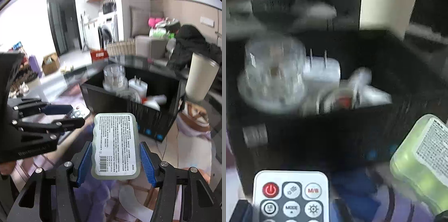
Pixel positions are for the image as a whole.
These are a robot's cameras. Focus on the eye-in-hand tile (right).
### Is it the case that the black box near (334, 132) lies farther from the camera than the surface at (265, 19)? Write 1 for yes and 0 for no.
0

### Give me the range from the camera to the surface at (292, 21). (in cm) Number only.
47.2

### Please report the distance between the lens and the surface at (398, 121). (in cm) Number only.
16.9

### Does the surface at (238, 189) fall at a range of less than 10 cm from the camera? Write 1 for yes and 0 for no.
0

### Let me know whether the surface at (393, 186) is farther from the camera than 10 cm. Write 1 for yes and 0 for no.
1

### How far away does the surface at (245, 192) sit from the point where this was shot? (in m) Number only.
0.165

